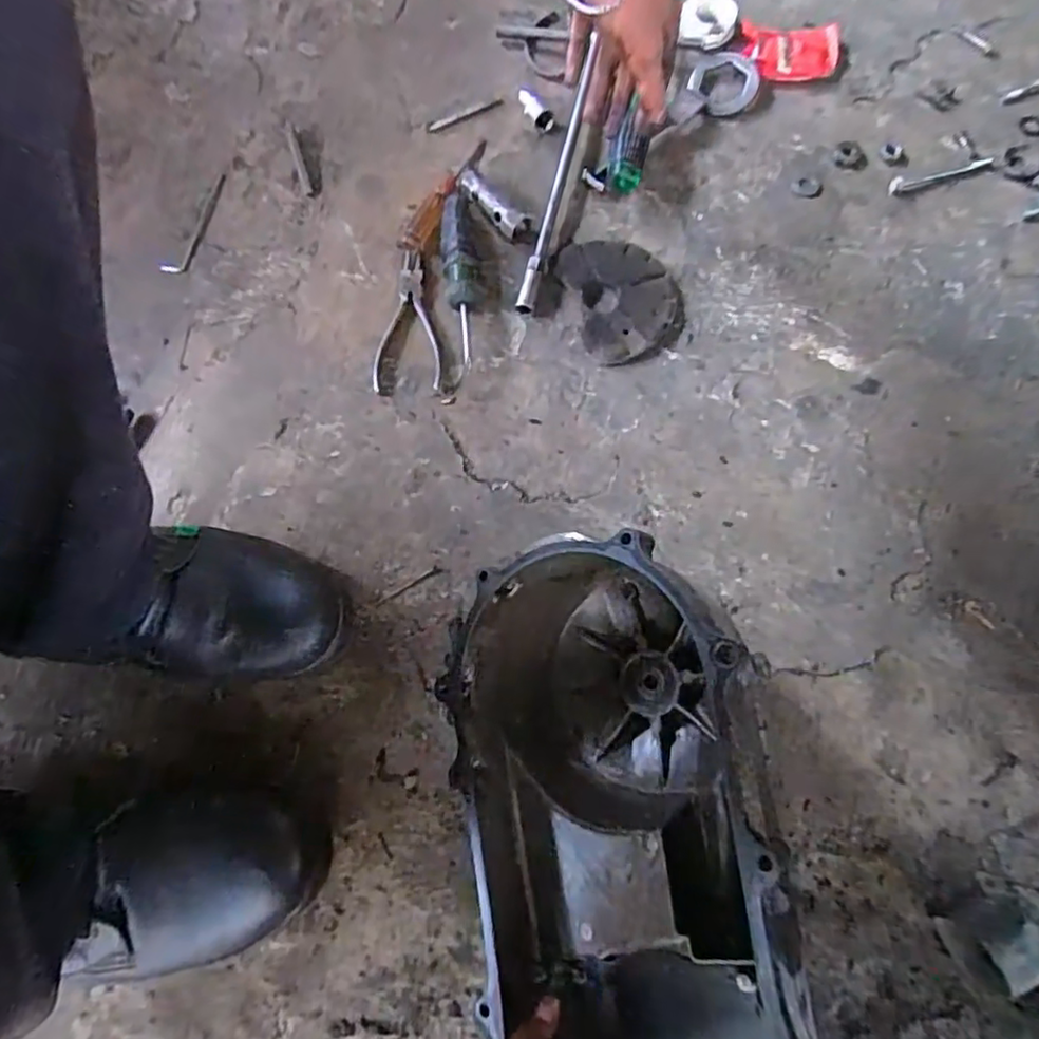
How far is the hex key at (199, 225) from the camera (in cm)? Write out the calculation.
Opposite edges: (227, 175), (163, 273)
Actual size parallel to the image plane ≈ 10.3 cm
Apparent size = sqrt((227 - 163)^2 + (273 - 175)^2) = 117 px
Focal length ≈ 670 px
Depth = focal length * actual size / apparent size = 670 * 10.3 / 117 = 59.0 cm
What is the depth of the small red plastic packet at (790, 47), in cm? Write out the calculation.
Opposite edges: (741, 50), (840, 55)
Actual size parallel to the image plane ≈ 9.1 cm
Apparent size = sqrt((840 - 741)^2 + (55 - 50)^2) = 99 px
Depth = focal length * actual size / apparent size = 670 * 9.1 / 99 = 61.6 cm
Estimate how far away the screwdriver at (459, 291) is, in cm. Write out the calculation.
Opposite edges: (449, 194), (469, 369)
Actual size parallel to the image plane ≈ 14.5 cm
Apparent size = sqrt((469 - 449)^2 + (369 - 194)^2) = 176 px
Depth = focal length * actual size / apparent size = 670 * 14.5 / 176 = 55.2 cm
